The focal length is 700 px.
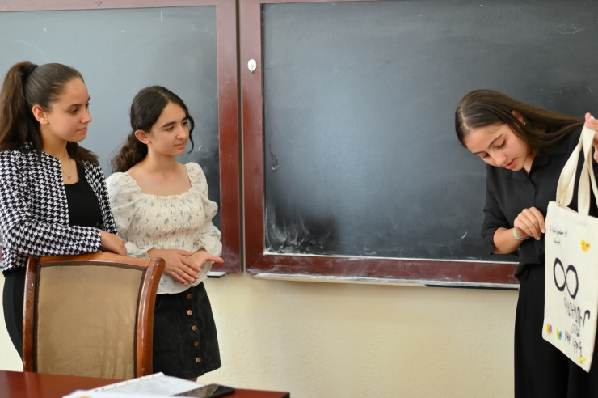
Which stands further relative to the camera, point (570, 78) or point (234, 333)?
point (234, 333)

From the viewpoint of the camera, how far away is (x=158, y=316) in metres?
2.20

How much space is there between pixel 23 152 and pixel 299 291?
113 cm

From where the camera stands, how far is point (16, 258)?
6.63 feet

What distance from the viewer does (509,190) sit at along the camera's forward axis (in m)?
1.98

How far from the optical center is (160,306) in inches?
87.0

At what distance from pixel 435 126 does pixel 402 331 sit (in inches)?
30.0

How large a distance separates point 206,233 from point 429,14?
1084 mm

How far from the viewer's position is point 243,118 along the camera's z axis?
8.71 ft

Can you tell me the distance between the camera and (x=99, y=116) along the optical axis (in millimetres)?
2825

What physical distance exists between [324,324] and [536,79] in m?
1.17

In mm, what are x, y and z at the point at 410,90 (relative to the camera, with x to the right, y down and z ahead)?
(399, -387, 2500)

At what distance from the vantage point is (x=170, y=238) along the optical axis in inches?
88.8

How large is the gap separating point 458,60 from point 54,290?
4.98 ft

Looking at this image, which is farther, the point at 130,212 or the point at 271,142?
the point at 271,142

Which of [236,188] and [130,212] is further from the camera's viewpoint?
[236,188]

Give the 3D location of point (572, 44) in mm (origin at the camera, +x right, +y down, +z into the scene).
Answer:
(909, -514, 2325)

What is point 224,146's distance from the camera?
2670mm

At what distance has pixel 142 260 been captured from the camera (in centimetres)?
180

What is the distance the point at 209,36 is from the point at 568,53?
4.21ft

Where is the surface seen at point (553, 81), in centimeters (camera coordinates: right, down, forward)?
(86, -39, 235)
